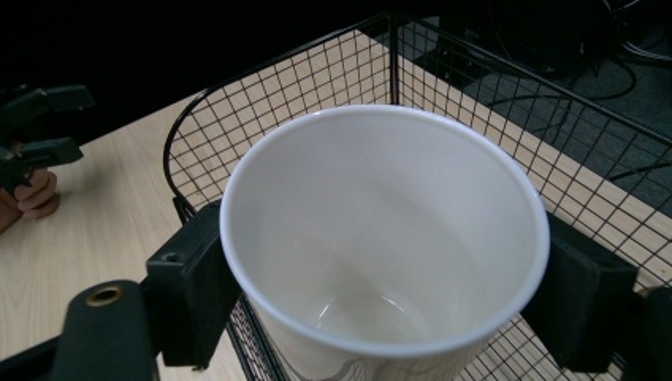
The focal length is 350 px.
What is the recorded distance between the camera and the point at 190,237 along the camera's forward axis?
0.233 ft

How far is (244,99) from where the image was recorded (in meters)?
0.495

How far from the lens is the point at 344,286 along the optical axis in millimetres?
138

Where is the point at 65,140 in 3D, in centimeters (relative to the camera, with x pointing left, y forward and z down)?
(24.6, 31.2, -4.5)

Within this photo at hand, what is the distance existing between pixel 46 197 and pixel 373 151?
44.7 centimetres

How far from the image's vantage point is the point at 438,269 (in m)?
0.110

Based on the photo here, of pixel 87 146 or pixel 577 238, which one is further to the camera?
pixel 87 146

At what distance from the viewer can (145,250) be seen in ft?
1.151

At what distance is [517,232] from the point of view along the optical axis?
0.074 m

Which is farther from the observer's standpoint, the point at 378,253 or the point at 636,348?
the point at 378,253

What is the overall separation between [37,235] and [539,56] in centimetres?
173.2

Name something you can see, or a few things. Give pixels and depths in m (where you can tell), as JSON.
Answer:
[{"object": "basket", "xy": [490, 119]}, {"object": "cup", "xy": [381, 238], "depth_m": 0.121}]

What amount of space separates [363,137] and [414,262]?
0.055 m

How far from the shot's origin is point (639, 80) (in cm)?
133.9

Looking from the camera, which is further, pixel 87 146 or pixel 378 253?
pixel 87 146

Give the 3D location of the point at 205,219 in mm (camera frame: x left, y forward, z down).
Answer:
(30, 78, 7)

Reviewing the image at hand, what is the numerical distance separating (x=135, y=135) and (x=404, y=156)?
1.602 feet

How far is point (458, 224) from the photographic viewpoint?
0.094 metres
